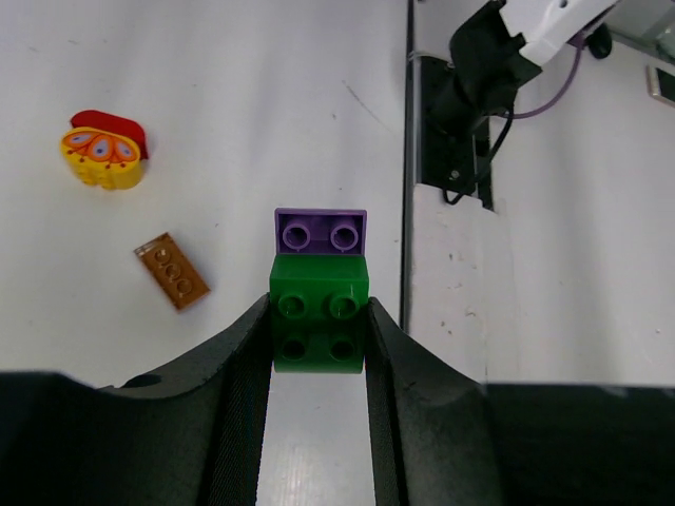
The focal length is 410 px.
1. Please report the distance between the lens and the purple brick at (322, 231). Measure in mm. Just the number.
144
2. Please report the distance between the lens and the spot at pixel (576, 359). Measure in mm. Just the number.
488
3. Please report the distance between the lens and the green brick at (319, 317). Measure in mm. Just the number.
135
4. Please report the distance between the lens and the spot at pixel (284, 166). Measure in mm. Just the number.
446
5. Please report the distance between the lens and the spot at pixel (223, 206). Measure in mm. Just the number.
409
